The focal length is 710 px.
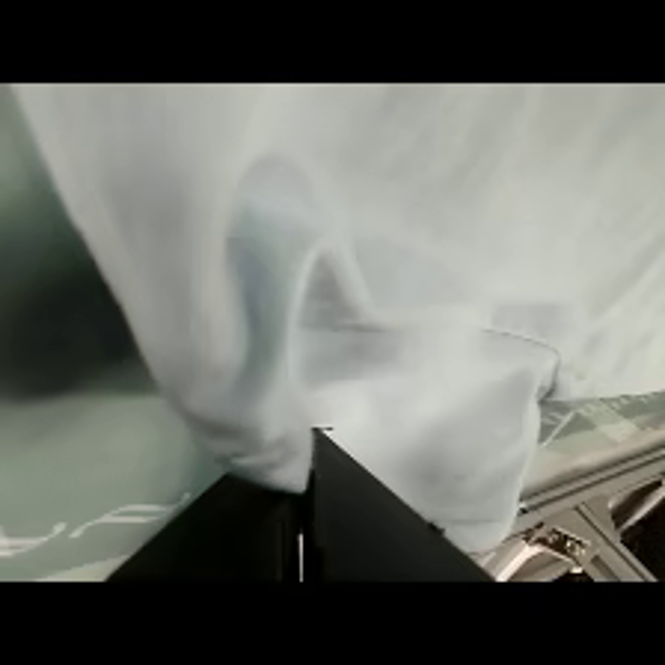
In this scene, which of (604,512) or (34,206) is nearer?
(34,206)

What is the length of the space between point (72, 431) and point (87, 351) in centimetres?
2.3

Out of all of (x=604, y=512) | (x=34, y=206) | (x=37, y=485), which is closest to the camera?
(x=34, y=206)

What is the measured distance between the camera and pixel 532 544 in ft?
1.349

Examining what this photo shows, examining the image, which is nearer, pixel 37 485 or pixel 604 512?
pixel 37 485

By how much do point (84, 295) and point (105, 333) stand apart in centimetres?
1.1

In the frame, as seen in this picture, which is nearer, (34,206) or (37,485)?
(34,206)

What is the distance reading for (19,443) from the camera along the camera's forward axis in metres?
0.144

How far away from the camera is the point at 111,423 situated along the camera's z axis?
6.09 inches

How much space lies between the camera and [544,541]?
1.361 feet

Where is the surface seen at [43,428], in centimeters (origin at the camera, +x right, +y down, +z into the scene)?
(-5.4, 1.7, 14.5)

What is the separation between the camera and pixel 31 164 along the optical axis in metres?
0.107

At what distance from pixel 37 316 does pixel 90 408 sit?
1.15 inches

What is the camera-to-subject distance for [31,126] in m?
0.103

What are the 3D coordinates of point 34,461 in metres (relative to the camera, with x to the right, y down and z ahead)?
(-0.058, 0.025, 0.150)

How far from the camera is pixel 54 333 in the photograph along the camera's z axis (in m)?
0.130

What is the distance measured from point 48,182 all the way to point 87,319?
30mm

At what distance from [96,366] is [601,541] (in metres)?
0.376

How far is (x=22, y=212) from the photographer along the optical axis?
0.112 meters

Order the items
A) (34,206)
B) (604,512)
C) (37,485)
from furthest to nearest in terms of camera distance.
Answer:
1. (604,512)
2. (37,485)
3. (34,206)

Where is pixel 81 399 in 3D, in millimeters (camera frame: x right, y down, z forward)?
(-46, 11, 145)

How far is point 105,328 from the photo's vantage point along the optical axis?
136mm
